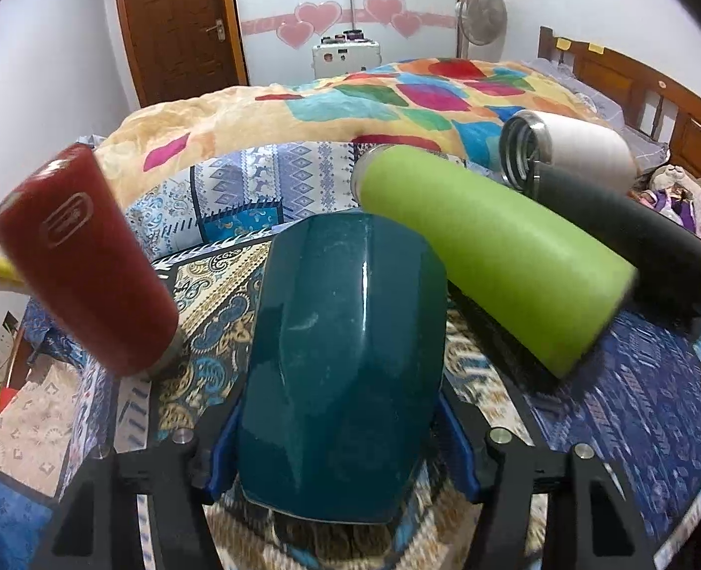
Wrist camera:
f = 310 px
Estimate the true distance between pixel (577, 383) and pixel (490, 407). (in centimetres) 5.4 cm
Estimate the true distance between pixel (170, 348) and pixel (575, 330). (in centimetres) 18.8 cm
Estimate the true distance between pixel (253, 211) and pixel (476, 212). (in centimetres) 30.0 cm
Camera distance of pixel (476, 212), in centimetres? 13.4 cm
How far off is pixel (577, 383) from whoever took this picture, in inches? 4.8 in
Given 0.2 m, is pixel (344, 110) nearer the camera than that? no
